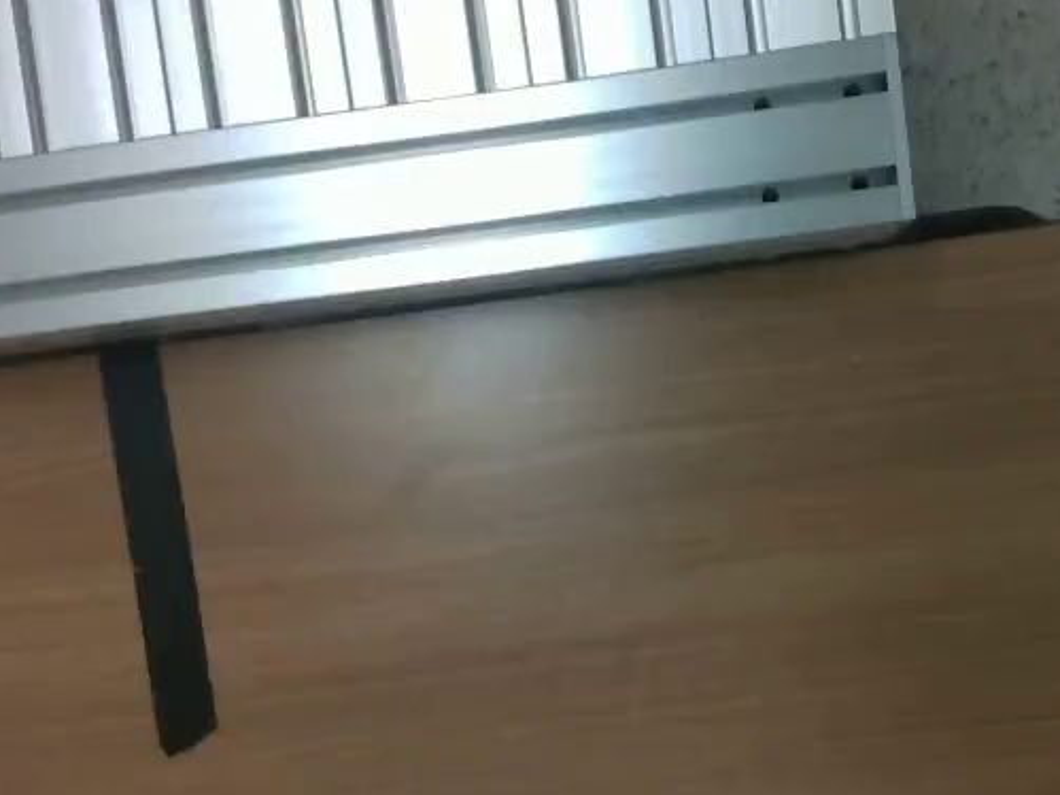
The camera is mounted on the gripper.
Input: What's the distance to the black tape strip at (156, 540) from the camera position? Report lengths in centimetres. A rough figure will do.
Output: I'd estimate 51 cm.
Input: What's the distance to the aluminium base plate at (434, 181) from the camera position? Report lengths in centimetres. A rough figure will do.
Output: I'd estimate 46 cm.
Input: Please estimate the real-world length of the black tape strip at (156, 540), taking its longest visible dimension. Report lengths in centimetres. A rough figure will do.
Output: Around 16 cm long.
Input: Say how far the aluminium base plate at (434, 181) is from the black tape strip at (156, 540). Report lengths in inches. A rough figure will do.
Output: roughly 7 in
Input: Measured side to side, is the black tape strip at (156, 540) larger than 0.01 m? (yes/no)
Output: yes
